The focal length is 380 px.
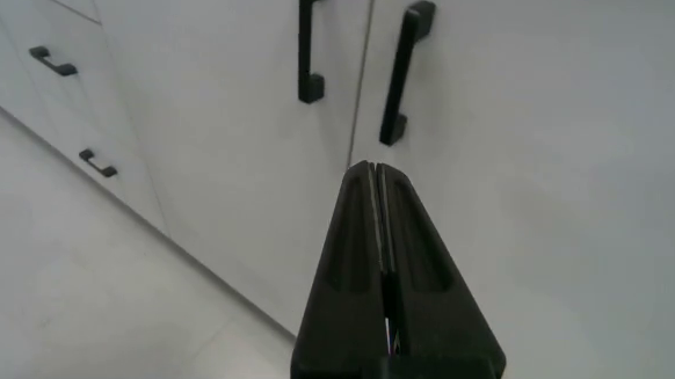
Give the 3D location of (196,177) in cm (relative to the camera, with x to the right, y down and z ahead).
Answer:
(-20.5, -1.7, 56.0)

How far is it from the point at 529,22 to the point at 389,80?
0.102 metres

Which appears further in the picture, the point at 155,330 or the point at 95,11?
the point at 155,330

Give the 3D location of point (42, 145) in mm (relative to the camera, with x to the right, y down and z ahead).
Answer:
(-864, -130, 1131)

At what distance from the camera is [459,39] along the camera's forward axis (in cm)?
23.7

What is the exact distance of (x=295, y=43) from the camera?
12.56 inches

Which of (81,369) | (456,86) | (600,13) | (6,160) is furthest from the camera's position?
(6,160)

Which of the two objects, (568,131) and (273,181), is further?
(273,181)

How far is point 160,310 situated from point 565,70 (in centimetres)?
83.0

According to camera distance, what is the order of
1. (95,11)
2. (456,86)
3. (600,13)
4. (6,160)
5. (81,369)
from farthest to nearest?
(6,160) > (81,369) > (95,11) > (456,86) > (600,13)

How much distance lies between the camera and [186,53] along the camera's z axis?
16.53 inches

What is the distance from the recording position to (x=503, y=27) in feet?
0.716

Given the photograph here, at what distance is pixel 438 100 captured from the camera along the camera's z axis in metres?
0.267

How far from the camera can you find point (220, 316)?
79.5 centimetres

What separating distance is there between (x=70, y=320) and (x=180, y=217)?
0.341 m

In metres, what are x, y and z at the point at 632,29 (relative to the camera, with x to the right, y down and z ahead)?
(0.147, -0.080, 0.184)

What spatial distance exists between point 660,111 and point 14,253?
1135 millimetres

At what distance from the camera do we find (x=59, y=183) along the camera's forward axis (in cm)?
102.7

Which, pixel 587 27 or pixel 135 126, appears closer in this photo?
pixel 587 27

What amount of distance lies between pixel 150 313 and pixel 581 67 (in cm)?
84.5

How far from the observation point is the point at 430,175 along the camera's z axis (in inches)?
12.03

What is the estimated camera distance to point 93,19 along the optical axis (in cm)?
50.6

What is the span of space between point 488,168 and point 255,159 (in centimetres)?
26.7
